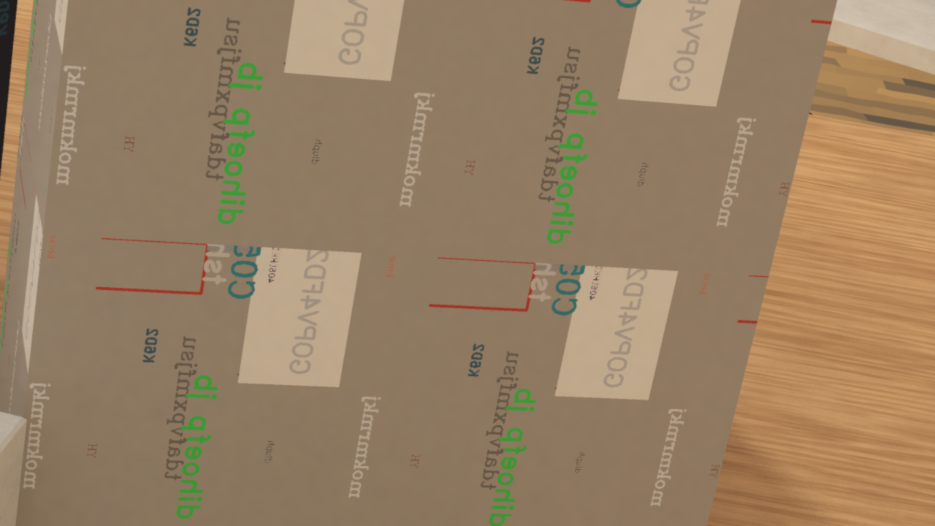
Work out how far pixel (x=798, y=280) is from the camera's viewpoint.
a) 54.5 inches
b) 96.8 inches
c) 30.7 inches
c)
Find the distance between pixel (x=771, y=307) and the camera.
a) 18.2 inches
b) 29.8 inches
b)
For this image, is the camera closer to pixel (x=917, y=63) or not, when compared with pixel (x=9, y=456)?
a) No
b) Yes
a)
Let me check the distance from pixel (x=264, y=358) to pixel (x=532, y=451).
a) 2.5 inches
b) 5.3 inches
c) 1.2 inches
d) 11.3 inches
a)
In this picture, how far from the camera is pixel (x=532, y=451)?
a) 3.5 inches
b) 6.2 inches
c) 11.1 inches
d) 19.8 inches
d)
